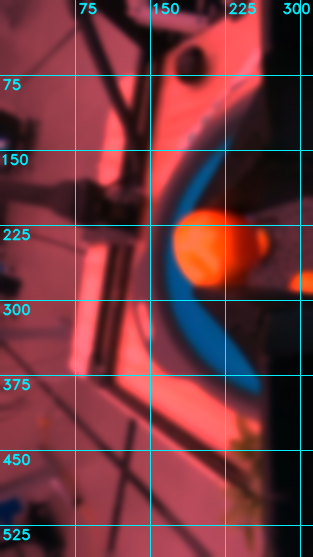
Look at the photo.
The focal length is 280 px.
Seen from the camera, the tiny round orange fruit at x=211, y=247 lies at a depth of 0.3 feet.
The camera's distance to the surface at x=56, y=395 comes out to 8.1 feet.
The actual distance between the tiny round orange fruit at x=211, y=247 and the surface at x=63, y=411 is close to 8.8 feet.
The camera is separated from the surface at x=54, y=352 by 8.4 feet.
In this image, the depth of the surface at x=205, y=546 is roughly 4.4 feet.
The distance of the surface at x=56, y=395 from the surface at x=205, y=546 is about 5.3 feet.
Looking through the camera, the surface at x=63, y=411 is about 7.8 feet away.
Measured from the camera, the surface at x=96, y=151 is 7.8 feet away.
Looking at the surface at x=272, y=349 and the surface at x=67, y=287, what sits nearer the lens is the surface at x=272, y=349.
